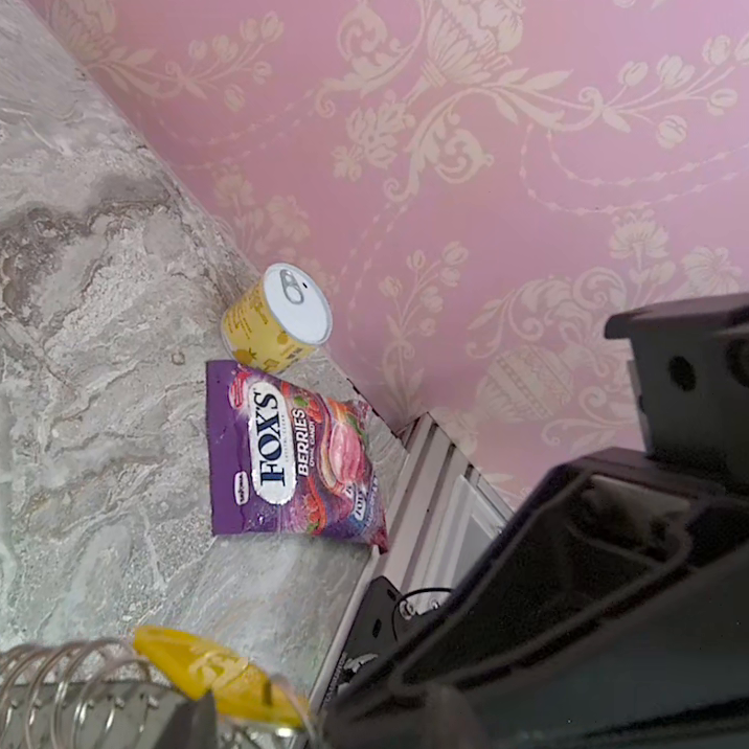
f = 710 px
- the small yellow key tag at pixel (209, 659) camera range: 12.7 centimetres.
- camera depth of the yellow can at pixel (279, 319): 57.1 centimetres.
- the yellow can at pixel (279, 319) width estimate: 9.2 centimetres.
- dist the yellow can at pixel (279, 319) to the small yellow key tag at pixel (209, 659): 44.9 centimetres.
